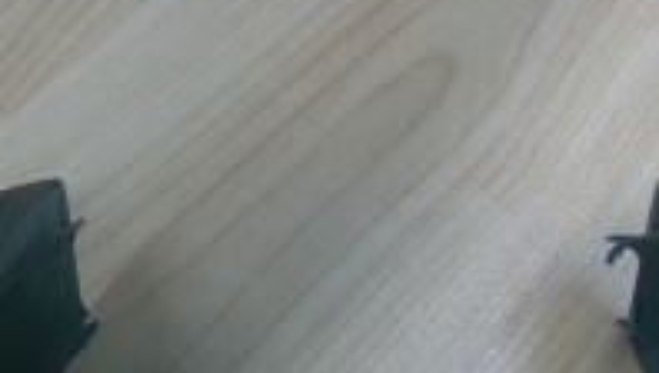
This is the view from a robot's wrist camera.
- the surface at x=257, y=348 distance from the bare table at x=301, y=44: 2 in
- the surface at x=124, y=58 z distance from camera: 5 in
